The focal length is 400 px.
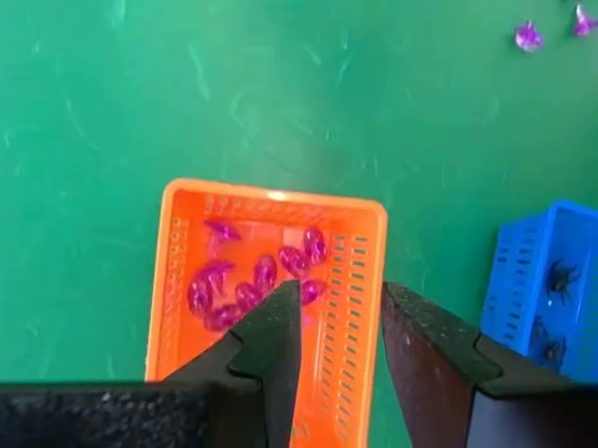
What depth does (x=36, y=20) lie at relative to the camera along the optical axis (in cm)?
22.3

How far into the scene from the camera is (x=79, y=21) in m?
0.228

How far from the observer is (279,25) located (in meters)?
0.257

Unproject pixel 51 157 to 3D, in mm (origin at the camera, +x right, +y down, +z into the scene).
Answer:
(-137, -37, 225)

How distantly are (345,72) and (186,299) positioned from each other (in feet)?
0.581

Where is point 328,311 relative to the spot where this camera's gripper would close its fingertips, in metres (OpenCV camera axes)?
(0.006, 0.035, 0.144)

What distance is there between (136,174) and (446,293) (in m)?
0.222

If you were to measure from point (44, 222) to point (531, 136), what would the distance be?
336mm

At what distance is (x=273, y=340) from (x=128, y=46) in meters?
0.225

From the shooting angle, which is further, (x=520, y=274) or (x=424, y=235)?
(x=424, y=235)

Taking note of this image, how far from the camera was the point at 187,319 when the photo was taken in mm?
237

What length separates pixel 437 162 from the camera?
28.5 cm

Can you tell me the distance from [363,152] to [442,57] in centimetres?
9.4

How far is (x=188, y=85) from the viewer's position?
0.243 metres

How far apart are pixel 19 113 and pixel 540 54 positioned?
0.357 m

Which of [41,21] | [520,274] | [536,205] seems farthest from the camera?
[536,205]

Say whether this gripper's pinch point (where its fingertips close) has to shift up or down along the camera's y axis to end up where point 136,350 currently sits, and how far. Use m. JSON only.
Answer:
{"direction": "down", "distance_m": 0.054}

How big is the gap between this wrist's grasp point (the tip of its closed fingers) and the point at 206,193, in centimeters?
10.5

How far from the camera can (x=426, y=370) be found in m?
0.075

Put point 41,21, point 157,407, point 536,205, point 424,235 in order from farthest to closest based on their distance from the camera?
point 536,205
point 424,235
point 41,21
point 157,407

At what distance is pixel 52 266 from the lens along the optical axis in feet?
0.740

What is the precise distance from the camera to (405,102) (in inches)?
10.97

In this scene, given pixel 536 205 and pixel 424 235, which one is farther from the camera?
pixel 536 205

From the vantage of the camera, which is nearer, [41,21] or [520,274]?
[41,21]

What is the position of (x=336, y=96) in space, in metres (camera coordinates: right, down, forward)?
(0.025, -0.084, 0.266)

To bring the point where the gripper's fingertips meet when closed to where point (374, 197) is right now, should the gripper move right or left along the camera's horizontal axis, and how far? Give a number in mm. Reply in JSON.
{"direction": "right", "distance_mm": 39}

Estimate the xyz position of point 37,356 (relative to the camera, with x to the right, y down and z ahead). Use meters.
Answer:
(-0.145, 0.074, 0.224)
